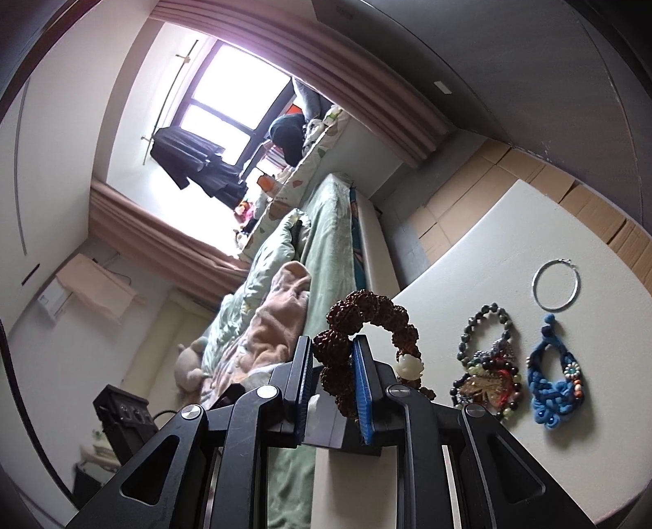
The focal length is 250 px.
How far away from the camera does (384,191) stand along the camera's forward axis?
1707 millimetres

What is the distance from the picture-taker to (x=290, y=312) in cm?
61.8

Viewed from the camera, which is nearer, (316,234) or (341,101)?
(316,234)

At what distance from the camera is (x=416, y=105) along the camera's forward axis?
4.068 ft

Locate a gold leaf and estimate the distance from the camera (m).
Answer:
(488, 387), 0.165 m

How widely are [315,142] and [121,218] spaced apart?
5.978 feet

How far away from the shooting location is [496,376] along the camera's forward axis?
0.536 ft

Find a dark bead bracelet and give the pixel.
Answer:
(486, 329)

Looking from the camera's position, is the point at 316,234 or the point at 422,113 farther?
the point at 422,113

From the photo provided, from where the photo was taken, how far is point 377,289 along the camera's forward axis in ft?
2.623

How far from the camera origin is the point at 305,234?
1049 millimetres

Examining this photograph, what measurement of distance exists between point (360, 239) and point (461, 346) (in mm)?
871

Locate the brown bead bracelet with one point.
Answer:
[366, 316]

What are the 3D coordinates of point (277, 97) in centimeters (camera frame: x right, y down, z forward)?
(-50.0, -171.4, 213.0)

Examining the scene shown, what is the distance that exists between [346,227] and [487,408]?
2.932 ft

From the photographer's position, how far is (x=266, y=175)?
1802mm

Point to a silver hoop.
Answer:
(556, 284)

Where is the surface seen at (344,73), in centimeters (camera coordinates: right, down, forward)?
(9.8, -109.8, 114.1)

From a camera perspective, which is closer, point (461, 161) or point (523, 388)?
point (523, 388)

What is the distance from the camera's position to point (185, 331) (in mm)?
2145

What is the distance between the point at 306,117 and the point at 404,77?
85.3 centimetres

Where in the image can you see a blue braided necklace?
(555, 387)
